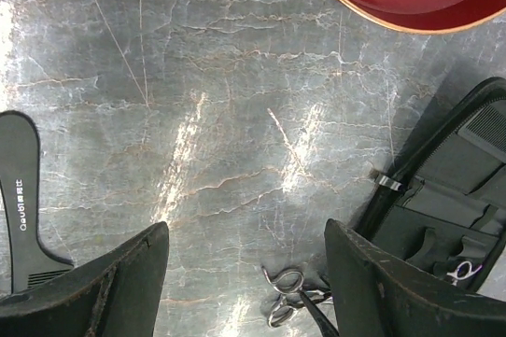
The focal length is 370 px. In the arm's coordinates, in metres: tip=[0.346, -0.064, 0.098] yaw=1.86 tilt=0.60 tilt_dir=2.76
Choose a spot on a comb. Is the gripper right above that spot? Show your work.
Comb: pixel (20, 201)
Where the gripper would land: (189, 159)
Error right in the image ≈ -0.094 m
Error up in the image ≈ -0.008 m
Image right, in the arm's axes = (cos(yaw), sin(yaw)) = (cos(1.86), sin(1.86)) = (-0.285, 0.958)
Image up, in the arm's axes = (-sin(yaw), cos(yaw)) = (-0.958, -0.285)
Move = error right · image right + error up · image up = -0.094 · (-0.285, 0.958) + (-0.008) · (-0.958, -0.285) = (0.034, -0.088) m
New position = tip + move = (0.346, -0.064) + (0.034, -0.088) = (0.380, -0.152) m
Distance to move = √(0.034² + (-0.088)²) = 0.094 m
Lined up (within 0.02 m)? 0.094 ≥ 0.02, so no
